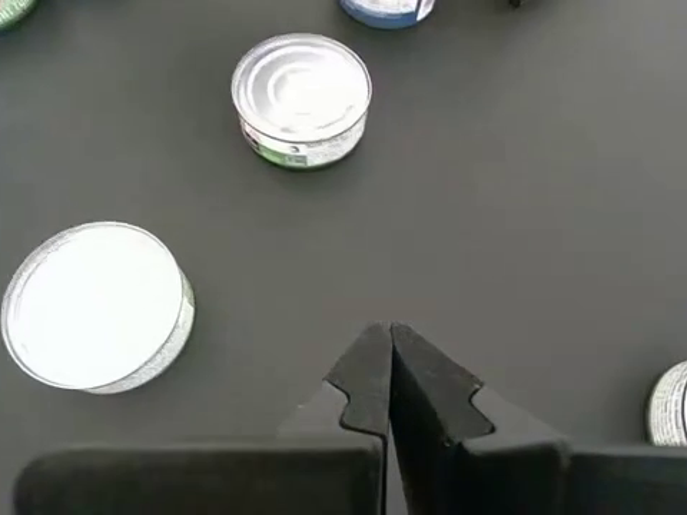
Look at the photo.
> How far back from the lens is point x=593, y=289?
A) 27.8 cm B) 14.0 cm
A) 27.8 cm
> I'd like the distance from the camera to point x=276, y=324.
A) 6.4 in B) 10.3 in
B) 10.3 in
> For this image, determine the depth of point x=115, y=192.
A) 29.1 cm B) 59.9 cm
A) 29.1 cm
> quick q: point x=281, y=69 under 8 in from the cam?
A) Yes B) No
B) No
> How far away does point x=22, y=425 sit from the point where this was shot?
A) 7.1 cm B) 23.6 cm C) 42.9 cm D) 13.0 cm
B) 23.6 cm
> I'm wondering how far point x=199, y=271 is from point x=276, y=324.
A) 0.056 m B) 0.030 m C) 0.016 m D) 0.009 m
A) 0.056 m
